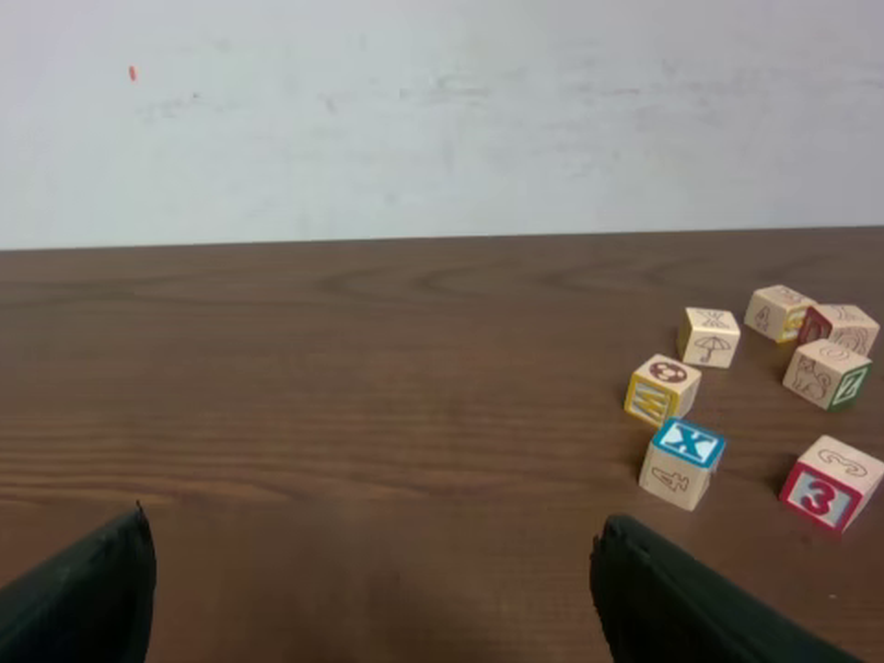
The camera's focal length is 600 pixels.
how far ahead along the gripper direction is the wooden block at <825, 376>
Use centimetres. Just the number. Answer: 24.1
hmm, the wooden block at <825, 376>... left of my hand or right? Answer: right
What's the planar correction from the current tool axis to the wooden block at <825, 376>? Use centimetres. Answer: right by 27.4, down by 11.0
